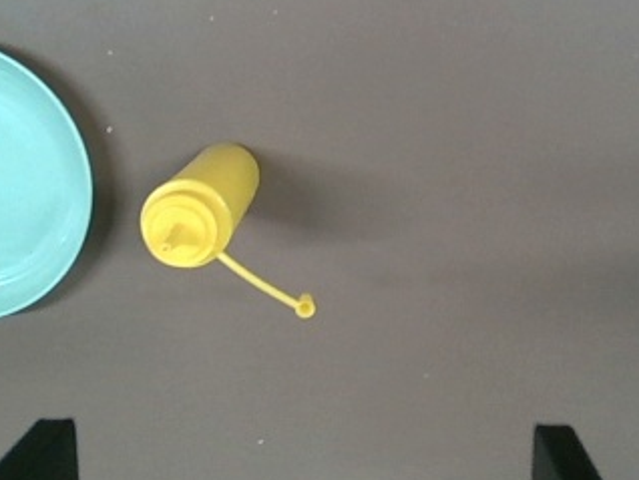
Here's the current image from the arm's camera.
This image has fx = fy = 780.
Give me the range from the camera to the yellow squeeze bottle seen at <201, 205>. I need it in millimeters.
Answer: 401
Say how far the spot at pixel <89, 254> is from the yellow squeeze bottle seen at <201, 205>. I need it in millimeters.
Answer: 201
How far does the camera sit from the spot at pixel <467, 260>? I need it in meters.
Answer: 0.549
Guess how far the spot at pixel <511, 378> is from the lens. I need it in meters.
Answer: 0.573
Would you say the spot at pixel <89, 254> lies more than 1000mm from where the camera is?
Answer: No
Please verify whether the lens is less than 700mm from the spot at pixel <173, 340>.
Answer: Yes
